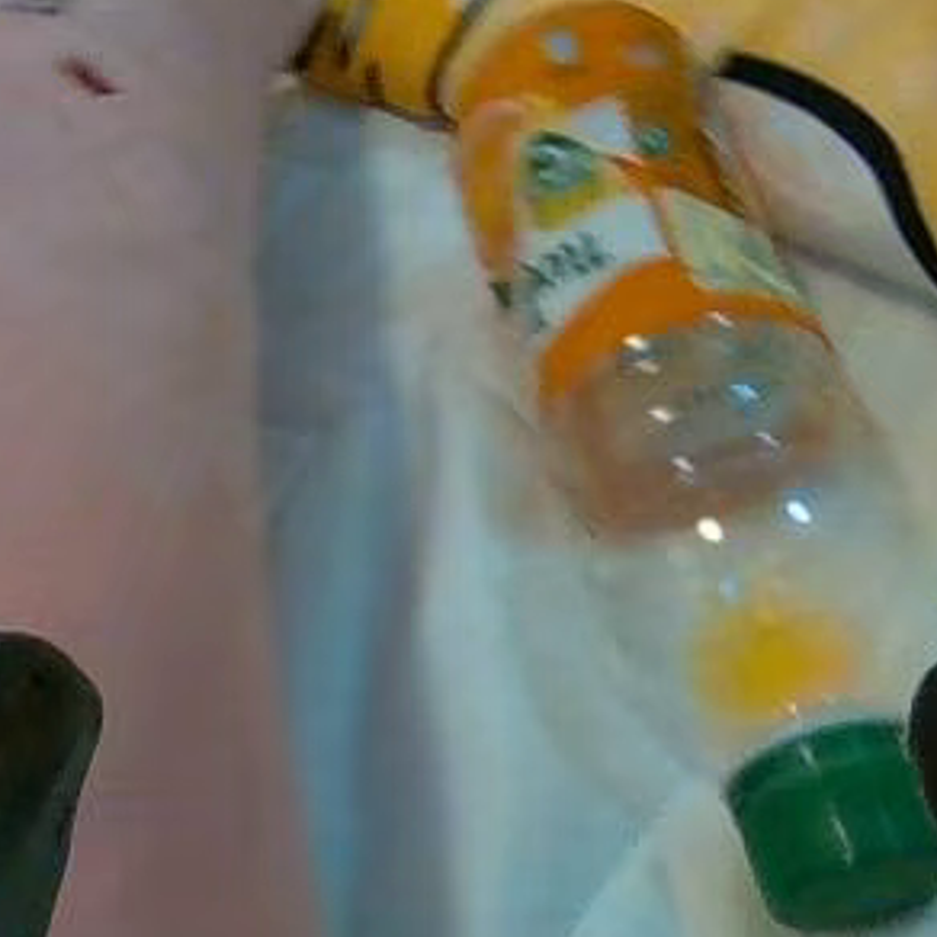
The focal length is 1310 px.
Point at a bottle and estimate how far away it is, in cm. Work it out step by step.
Pixel: (778, 604)
Edges: (589, 527), (855, 399)
Apparent size = √((855 − 589)² + (527 − 399)²) = 295 px
Real size ≈ 5.1 cm
Depth = focal length × real size ÷ apparent size = 1310 × 5.1 ÷ 295 = 22.6 cm
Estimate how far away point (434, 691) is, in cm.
23.2
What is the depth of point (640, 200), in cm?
23.0
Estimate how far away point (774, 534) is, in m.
0.215
